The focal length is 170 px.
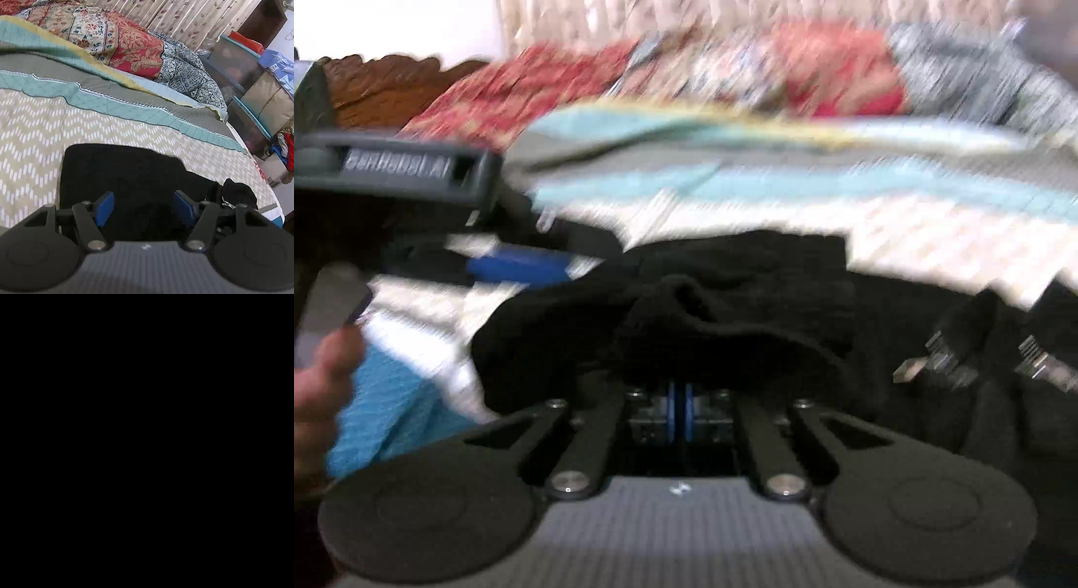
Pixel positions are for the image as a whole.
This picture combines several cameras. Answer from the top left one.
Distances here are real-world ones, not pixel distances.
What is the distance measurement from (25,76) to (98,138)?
0.865 feet

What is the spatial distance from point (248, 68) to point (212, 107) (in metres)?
0.55

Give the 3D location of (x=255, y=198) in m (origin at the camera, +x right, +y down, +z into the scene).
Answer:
(0.276, 0.126, 0.348)

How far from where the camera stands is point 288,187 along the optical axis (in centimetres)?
118.0

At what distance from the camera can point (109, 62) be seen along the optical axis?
55.0 cm

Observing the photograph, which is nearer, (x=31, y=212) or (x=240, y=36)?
(x=31, y=212)

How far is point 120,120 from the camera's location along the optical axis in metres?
0.39

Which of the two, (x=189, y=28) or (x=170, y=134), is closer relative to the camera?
(x=170, y=134)

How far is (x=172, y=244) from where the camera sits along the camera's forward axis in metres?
0.05

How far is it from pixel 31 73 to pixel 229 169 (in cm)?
64.5

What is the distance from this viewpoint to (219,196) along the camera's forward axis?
1.016ft

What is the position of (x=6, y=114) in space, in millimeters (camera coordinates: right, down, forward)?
(-248, -62, 214)

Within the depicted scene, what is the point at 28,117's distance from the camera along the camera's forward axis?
0.24 meters

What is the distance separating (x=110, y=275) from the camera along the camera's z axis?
0.04 m

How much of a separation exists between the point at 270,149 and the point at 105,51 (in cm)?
93.2

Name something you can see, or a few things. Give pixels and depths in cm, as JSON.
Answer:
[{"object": "bed", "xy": [17, 135], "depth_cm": 20.8}]

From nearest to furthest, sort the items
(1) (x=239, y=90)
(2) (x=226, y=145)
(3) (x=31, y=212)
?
(3) (x=31, y=212) → (2) (x=226, y=145) → (1) (x=239, y=90)

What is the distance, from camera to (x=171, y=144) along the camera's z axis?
0.41 meters
